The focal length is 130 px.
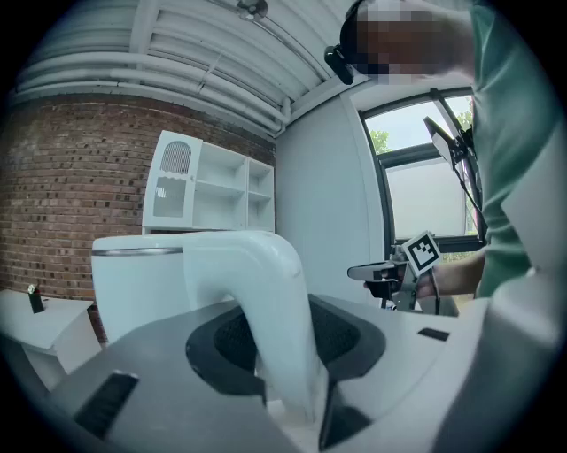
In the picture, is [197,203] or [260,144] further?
[260,144]

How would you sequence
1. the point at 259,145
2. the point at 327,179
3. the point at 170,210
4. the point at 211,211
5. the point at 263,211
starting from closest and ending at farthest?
the point at 170,210 → the point at 211,211 → the point at 327,179 → the point at 263,211 → the point at 259,145

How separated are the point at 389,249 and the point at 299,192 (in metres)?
1.051

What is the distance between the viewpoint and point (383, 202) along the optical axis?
101.7 centimetres

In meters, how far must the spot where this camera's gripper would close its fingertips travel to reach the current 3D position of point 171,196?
0.925

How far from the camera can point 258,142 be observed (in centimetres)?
158.3

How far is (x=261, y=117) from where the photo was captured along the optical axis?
4.077ft

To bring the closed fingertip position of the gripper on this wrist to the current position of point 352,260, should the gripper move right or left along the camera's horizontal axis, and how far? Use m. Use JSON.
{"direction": "right", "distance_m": 0.557}

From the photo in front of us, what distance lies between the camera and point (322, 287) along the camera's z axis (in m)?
1.165

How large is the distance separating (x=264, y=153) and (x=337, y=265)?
1.599 metres

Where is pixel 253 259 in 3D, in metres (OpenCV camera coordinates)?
(-0.017, 0.019, 0.077)

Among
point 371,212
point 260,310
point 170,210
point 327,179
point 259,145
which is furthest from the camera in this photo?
point 259,145

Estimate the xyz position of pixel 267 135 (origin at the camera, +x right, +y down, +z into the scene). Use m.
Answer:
(-0.223, -1.307, 1.670)

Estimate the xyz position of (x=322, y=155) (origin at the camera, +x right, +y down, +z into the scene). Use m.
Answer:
(0.406, -0.739, 1.231)

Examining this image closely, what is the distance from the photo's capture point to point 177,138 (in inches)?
26.66

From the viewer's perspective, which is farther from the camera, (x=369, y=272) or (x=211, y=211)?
(x=211, y=211)

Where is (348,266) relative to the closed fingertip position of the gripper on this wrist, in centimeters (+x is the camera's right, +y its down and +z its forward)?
(53.5, 26.9, 90.9)

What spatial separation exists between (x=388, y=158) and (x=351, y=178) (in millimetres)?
467

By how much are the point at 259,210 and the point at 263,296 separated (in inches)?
54.00

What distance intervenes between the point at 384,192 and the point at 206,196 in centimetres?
157.6

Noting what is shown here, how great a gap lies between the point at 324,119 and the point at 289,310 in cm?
175.9

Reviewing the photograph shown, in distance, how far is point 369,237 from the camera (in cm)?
91.4

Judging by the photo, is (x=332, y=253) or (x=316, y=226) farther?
(x=316, y=226)

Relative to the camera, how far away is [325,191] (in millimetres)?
1204

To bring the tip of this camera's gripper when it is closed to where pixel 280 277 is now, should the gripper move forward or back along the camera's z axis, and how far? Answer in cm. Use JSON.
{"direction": "back", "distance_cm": 3.5}

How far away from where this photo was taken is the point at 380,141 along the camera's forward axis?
1.056m

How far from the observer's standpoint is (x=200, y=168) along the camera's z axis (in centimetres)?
101.2
